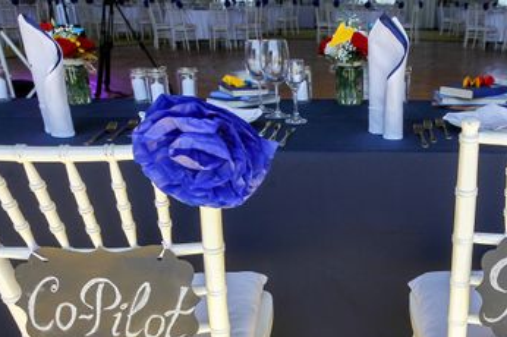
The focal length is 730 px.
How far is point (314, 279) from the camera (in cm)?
179.7
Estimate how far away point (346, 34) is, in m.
1.90
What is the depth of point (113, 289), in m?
1.26
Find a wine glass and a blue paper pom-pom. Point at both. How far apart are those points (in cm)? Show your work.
Wine glass: at (274, 69), depth ≈ 188.6 cm
Blue paper pom-pom: at (201, 153), depth ≈ 110.5 cm
Gap across the image ≈ 32.8 cm
Depth gap = 188.6 − 110.5 = 78.1 cm
Distance = √(gap across the image² + depth gap²) = √(32.8² + 78.1²) = 84.7 cm
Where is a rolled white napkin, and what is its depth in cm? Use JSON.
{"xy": [387, 76], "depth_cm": 172.9}
